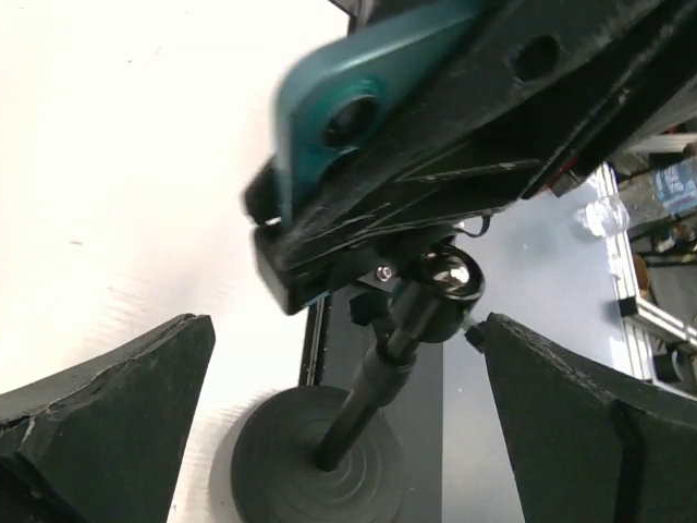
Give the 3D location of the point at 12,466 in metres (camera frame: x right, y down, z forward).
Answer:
(-0.046, 0.028, 0.063)

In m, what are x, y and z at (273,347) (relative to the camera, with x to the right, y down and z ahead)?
(-0.054, 0.062, 0.345)

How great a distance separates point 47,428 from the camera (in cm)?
7.1

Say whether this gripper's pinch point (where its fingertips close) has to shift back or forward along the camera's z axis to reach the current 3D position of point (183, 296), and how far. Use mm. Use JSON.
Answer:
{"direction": "forward", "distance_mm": 169}

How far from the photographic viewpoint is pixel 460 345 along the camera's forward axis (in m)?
0.466

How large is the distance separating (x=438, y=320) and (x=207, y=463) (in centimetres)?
20.3

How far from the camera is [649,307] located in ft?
2.307

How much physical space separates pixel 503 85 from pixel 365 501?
292 mm

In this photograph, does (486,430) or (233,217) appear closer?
(233,217)

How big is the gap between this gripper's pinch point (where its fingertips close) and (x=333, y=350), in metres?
0.231

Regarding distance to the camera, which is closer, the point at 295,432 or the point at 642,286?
the point at 295,432

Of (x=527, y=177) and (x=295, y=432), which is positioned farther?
(x=295, y=432)

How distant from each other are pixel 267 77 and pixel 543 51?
0.378 metres

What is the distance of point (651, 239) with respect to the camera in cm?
287.0

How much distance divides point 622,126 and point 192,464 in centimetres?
28.1

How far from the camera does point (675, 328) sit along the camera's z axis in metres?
0.746

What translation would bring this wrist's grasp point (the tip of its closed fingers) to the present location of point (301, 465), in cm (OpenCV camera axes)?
(-2.9, 10.9, 14.8)

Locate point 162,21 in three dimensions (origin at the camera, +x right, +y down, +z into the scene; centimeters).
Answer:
(-15.3, -19.7, 38.8)

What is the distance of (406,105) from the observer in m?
0.107

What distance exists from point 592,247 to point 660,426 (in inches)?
28.78

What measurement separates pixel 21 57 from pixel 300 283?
0.293 meters

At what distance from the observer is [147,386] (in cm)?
10.5

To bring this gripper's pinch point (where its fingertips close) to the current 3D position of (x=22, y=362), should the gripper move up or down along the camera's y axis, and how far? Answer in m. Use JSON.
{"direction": "down", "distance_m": 0.034}

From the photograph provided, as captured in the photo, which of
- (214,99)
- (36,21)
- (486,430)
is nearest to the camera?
(36,21)

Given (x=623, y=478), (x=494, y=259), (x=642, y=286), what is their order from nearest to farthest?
(x=623, y=478)
(x=494, y=259)
(x=642, y=286)

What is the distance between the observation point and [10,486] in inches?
2.49

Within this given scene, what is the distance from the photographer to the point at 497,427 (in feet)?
1.493
